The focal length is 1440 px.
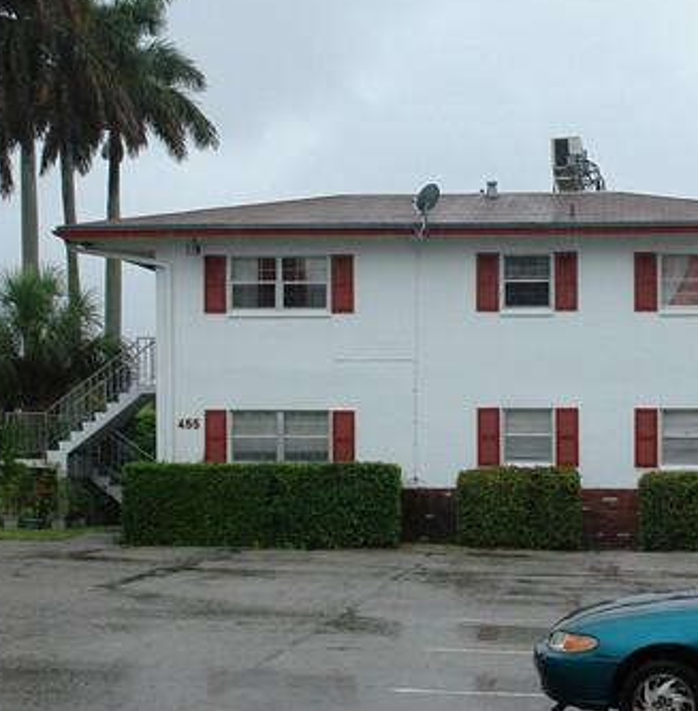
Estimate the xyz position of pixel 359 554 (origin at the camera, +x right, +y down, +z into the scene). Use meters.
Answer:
(0.19, 3.40, 24.72)

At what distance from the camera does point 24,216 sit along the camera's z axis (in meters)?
41.0

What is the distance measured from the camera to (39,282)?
29.5 meters

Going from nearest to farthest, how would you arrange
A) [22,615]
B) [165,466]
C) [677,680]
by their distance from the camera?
[677,680] → [22,615] → [165,466]

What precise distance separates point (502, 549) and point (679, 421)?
425 cm

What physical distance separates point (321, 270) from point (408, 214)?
2.03 metres

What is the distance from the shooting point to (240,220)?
27.9 meters

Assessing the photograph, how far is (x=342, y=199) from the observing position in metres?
30.9

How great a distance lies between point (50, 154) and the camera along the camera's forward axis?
1648 inches

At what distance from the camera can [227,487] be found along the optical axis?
26.0 metres

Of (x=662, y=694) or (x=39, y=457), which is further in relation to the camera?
(x=39, y=457)

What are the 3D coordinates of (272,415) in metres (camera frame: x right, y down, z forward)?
(-1.46, 1.14, 27.74)

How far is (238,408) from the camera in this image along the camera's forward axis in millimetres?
27739

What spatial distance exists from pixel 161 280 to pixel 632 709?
20.3 m

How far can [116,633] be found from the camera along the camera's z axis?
14487 mm

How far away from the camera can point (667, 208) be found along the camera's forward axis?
1097 inches

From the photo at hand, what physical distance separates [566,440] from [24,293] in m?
11.2

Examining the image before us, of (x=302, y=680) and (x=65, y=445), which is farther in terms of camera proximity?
(x=65, y=445)

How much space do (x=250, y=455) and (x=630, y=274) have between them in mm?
8013

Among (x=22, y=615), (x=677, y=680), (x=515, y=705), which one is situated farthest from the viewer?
(x=22, y=615)

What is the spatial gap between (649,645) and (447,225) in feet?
59.8

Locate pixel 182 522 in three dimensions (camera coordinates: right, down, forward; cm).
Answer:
(-296, 298, 2607)

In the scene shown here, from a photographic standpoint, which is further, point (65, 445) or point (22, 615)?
point (65, 445)
